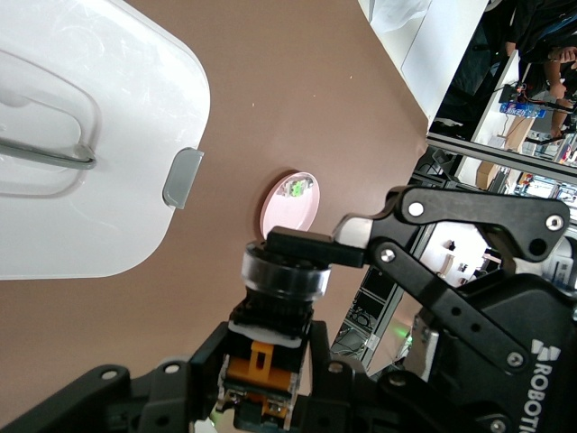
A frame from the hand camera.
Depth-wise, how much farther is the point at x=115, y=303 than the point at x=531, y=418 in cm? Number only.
38.8
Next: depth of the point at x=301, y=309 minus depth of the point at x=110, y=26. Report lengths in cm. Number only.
-12.7
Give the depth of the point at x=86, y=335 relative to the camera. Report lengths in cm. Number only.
52.0
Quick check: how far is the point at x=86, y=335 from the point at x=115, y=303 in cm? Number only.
5.9
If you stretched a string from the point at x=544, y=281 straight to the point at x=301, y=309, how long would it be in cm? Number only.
11.3
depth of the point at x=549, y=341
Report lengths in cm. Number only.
15.4
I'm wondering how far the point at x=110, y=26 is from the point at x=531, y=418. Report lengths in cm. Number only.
35.3
